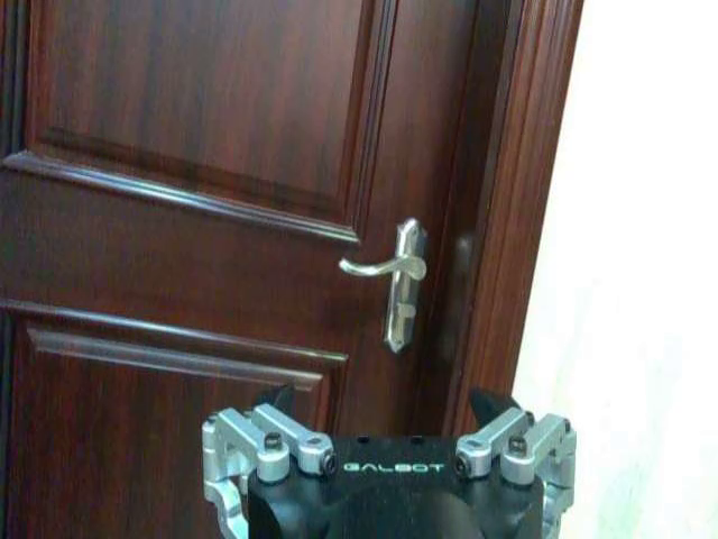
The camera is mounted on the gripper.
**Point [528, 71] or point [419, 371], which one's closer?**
point [528, 71]

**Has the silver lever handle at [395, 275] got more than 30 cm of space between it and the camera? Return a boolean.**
true

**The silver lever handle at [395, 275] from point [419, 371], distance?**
11.5 cm

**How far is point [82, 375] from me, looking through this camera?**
48.1 cm

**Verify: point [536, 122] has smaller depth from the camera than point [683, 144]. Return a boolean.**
true

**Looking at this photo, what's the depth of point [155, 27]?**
44.7 cm

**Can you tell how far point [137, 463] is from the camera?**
50.6 cm

